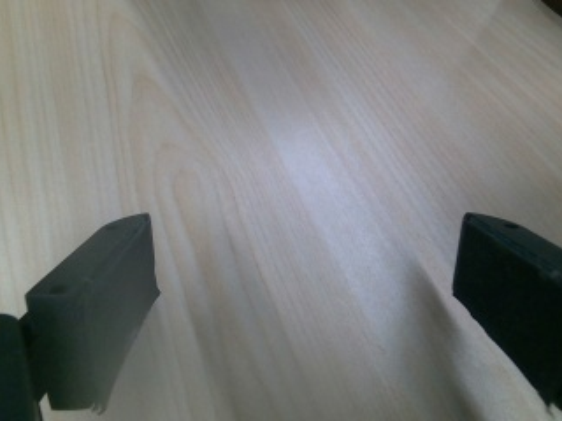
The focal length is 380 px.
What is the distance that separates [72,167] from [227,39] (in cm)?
8.2

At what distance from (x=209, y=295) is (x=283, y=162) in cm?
5.2

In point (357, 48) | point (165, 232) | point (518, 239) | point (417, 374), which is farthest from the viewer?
point (357, 48)

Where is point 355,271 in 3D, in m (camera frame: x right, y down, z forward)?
(0.023, 0.018, 0.117)

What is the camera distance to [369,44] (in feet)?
0.52

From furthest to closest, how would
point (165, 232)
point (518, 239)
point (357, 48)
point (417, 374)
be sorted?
point (357, 48) → point (165, 232) → point (417, 374) → point (518, 239)

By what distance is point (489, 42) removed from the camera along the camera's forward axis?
0.15 m

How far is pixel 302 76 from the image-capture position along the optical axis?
0.15 m

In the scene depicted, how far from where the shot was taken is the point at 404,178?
0.13 meters

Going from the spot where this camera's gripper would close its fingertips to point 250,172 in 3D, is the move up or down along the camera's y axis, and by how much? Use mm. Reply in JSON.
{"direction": "up", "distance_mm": 20}

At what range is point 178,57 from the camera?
0.520ft

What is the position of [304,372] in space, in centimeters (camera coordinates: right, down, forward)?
(0.6, 4.5, 10.5)

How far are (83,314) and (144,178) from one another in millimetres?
78

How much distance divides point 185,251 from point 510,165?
11.2 centimetres

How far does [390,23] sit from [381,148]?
0.06 metres

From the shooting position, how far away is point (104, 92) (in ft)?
0.50

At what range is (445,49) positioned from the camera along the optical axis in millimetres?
154

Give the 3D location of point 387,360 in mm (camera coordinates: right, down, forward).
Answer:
(29, 41, 106)

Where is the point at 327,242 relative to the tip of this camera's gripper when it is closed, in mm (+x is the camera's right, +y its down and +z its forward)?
(9, 4, 9)

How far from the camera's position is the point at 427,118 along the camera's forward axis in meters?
0.14

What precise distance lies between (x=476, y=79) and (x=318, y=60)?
6.1 cm

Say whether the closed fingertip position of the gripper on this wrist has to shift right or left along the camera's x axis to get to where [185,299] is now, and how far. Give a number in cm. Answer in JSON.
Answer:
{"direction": "left", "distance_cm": 3.5}

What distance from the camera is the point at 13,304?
115 millimetres

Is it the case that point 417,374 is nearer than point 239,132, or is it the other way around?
point 417,374

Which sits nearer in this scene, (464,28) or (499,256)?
(499,256)

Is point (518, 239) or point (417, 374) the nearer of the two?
point (518, 239)

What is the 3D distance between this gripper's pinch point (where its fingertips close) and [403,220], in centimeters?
3.6
